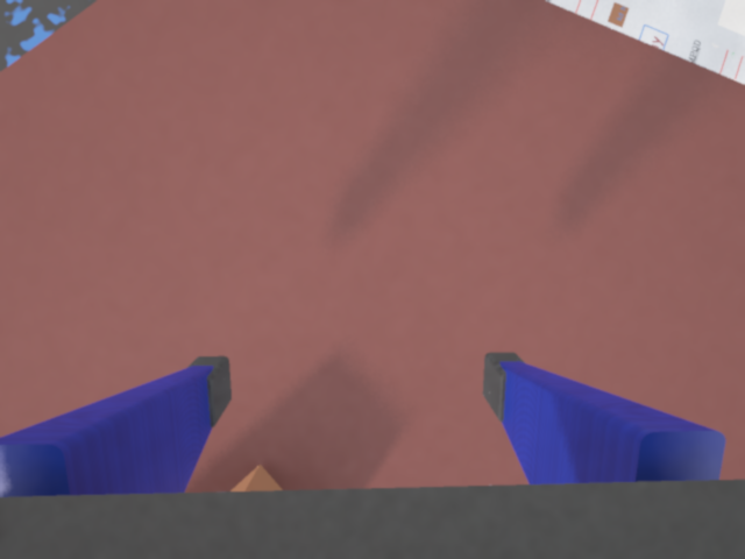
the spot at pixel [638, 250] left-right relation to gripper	right
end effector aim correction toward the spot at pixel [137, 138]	left 8.4 cm; up 7.5 cm
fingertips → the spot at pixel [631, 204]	13.3 cm
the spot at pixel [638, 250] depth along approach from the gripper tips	4.8 cm
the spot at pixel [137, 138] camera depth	16.3 cm
